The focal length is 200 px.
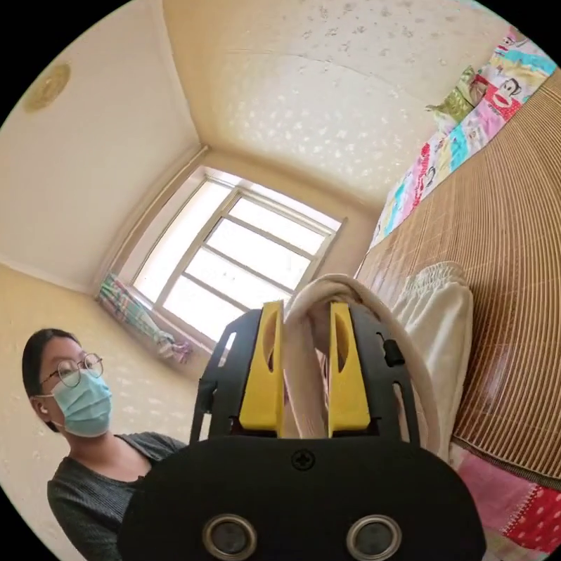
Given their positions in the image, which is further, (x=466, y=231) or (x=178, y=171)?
(x=178, y=171)

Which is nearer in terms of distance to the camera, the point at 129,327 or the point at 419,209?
the point at 419,209

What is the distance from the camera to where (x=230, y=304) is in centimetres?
192.1

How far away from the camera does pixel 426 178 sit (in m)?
0.74

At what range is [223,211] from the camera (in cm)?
221.6

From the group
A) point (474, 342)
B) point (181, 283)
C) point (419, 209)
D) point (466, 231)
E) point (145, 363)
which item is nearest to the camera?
point (474, 342)

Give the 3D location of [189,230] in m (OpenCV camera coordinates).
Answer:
(-1.085, -0.615, 2.219)

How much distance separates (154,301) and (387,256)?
90.78 inches

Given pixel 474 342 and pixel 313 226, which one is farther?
pixel 313 226

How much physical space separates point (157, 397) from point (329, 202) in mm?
2239

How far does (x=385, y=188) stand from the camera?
4.937 feet

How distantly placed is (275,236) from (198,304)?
106.1 centimetres

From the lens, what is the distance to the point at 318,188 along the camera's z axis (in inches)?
77.90

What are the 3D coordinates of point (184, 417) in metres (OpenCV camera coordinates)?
(-0.644, 0.834, 0.985)

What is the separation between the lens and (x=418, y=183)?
834 millimetres

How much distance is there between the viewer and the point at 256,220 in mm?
2169

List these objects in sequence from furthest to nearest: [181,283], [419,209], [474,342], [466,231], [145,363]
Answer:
[181,283], [145,363], [419,209], [466,231], [474,342]

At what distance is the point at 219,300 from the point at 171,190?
4.912 ft

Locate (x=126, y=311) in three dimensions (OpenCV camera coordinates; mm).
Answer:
(-1550, 243, 1632)

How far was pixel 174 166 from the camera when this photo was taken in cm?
214.1

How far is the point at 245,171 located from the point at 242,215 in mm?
525

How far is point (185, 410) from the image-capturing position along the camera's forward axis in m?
1.06

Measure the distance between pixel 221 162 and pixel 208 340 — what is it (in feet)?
6.74
